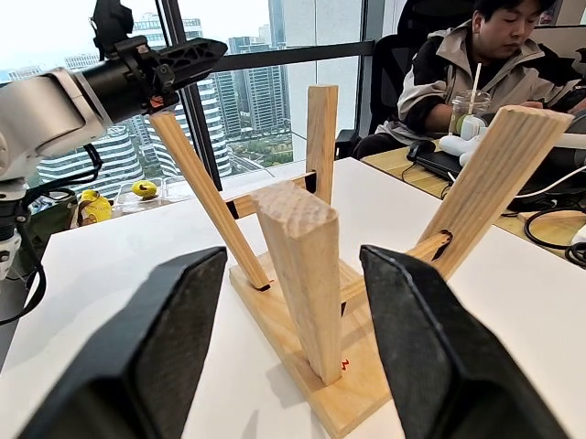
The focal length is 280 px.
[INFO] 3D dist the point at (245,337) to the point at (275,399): 3.2 inches
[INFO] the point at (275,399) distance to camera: 10.0 inches
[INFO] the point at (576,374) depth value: 10.2 inches
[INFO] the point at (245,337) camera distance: 12.5 inches
